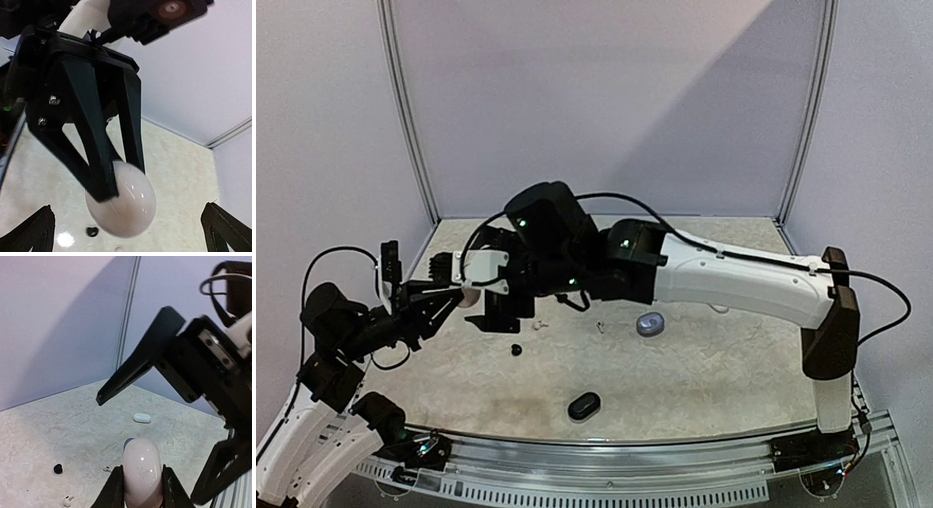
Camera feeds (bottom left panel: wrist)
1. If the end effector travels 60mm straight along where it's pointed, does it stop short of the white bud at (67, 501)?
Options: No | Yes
Yes
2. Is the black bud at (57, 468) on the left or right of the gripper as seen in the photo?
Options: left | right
left
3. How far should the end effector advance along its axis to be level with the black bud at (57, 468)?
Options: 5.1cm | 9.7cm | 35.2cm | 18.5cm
18.5cm
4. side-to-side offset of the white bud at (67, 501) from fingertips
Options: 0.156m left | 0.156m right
0.156m left
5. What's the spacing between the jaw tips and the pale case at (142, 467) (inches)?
0.6in.
